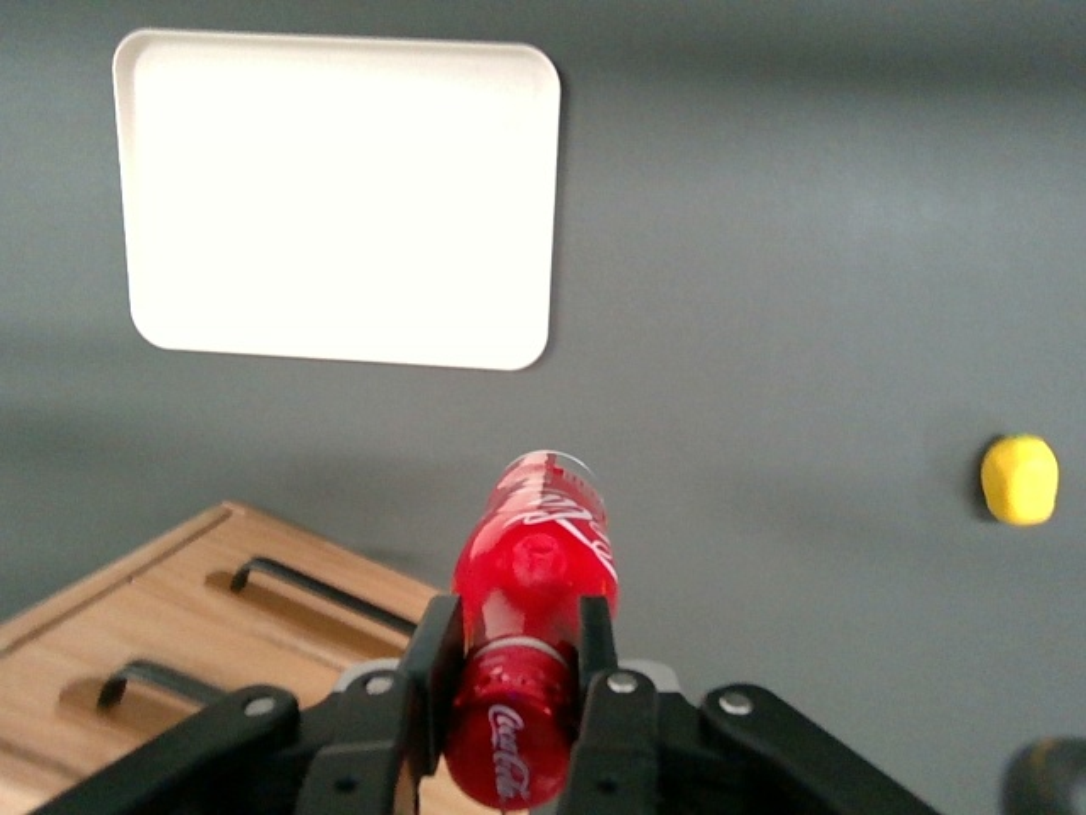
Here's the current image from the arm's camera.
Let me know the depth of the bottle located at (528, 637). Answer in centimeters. 14.9 centimeters
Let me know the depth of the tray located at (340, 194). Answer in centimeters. 56.5 centimeters
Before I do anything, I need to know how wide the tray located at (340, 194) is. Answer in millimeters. 272 millimeters
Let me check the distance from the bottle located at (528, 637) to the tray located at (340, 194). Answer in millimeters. 511 millimeters
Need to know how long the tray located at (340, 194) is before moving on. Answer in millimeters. 383 millimeters
